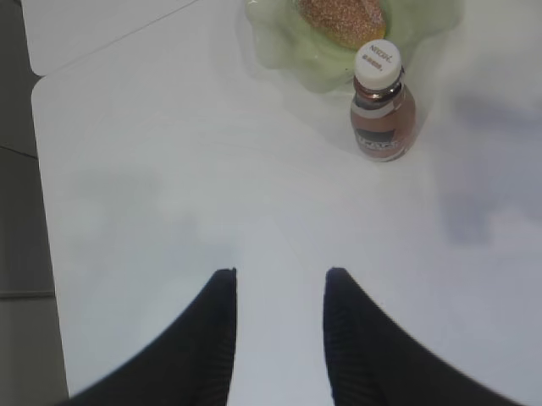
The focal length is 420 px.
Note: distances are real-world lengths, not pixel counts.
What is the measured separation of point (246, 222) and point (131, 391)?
0.406 metres

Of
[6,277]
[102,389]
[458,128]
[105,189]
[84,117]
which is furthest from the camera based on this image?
[6,277]

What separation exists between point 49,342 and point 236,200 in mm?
672

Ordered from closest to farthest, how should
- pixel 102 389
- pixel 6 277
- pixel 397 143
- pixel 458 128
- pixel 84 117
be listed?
1. pixel 102 389
2. pixel 397 143
3. pixel 458 128
4. pixel 84 117
5. pixel 6 277

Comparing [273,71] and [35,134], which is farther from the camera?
[35,134]

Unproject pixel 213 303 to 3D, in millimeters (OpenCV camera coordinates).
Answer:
(-13, 26, 95)

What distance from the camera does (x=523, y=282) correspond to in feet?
1.235

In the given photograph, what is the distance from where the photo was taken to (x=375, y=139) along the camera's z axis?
37.4 cm

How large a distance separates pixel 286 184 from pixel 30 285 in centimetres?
73.0

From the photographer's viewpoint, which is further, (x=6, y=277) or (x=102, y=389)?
(x=6, y=277)

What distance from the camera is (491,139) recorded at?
16.20 inches

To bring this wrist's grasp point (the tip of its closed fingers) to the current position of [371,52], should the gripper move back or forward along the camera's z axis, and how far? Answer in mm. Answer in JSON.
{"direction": "forward", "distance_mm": 174}

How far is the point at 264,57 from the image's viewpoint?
0.453 meters

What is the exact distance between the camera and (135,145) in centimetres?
54.1

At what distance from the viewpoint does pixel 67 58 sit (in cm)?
61.3

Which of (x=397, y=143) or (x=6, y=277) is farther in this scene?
(x=6, y=277)

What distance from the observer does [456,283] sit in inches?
15.44

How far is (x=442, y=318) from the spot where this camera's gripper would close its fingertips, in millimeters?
323

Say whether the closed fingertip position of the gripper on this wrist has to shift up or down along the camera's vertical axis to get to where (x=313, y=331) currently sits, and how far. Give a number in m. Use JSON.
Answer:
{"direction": "down", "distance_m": 0.111}

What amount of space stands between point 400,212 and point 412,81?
0.144m

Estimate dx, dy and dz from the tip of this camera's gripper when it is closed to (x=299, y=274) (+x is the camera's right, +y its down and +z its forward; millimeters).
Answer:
(27, 58, 318)

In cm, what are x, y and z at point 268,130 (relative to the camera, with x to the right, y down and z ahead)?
(-0.3, -6.9, 48.7)

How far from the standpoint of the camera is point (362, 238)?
0.427 meters

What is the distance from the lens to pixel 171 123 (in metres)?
0.531

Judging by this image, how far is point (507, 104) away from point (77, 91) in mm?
539

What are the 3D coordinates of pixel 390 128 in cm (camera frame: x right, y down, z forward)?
(10.1, -5.2, 35.5)

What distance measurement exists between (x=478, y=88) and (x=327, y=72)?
0.158 metres
